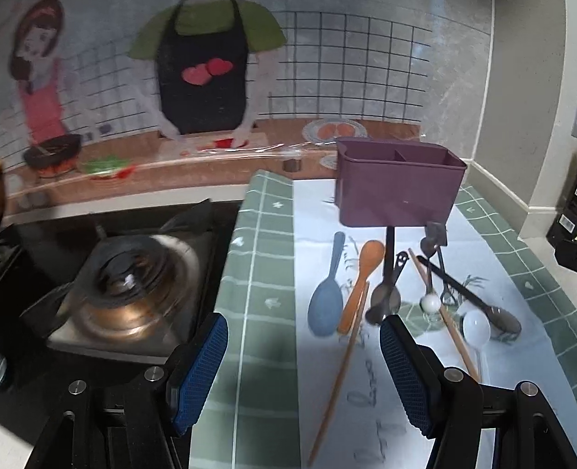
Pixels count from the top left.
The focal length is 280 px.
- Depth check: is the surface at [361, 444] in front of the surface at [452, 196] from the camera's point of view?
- Yes
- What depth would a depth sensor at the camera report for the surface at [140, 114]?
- About 17.0 inches from the camera.
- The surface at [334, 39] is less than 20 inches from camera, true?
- Yes
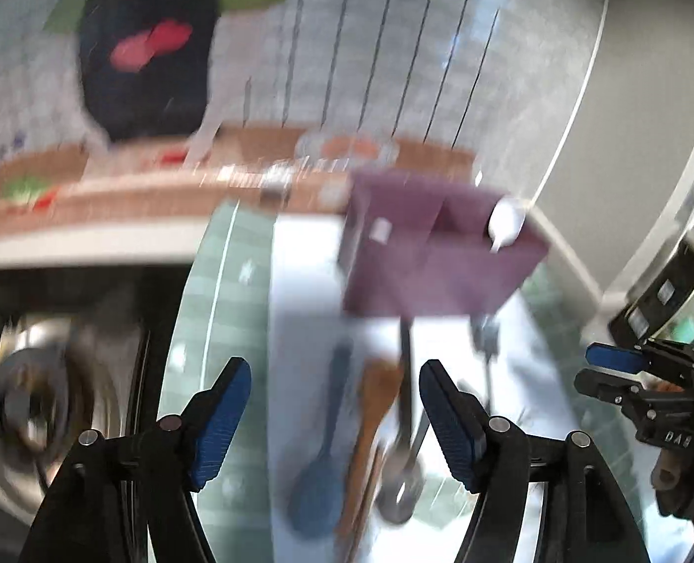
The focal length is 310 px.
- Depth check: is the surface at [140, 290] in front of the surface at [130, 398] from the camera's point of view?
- No
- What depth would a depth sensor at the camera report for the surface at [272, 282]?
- About 11.2 inches from the camera.
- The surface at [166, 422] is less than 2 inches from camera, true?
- No
